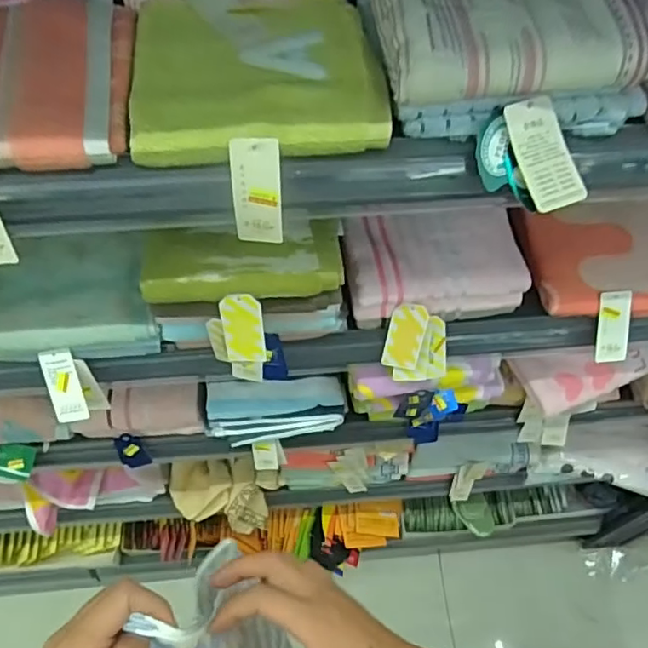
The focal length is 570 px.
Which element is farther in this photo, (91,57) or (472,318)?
(472,318)

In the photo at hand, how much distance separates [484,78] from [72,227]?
1.060 feet

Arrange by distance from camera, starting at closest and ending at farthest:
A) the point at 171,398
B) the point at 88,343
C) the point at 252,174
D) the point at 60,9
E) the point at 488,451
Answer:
the point at 252,174
the point at 60,9
the point at 88,343
the point at 171,398
the point at 488,451

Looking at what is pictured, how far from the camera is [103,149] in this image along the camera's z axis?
430mm

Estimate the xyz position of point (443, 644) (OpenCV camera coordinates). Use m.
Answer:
(0.316, 0.851, 1.376)

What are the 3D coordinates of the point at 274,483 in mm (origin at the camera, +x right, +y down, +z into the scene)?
(-96, 315, 1069)

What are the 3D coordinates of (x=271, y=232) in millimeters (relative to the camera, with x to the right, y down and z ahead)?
(-41, -66, 465)

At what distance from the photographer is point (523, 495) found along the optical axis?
133.3cm

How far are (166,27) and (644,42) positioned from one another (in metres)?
0.35

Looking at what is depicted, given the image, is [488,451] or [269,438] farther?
[488,451]

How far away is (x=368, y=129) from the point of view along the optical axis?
434 mm

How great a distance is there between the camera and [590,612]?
1.50 metres

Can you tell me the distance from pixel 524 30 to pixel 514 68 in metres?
0.03

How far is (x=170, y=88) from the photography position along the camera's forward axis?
45.1 centimetres

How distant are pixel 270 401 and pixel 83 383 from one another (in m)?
0.25

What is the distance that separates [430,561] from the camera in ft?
4.73

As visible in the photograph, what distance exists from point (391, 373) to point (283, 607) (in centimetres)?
37.7

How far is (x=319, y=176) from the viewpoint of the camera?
0.45 meters

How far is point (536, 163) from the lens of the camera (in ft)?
1.41

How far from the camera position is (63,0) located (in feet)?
1.67

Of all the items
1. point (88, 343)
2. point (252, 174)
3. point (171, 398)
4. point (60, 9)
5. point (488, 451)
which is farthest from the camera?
point (488, 451)

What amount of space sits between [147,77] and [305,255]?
0.603 feet

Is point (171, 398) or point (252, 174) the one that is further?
point (171, 398)
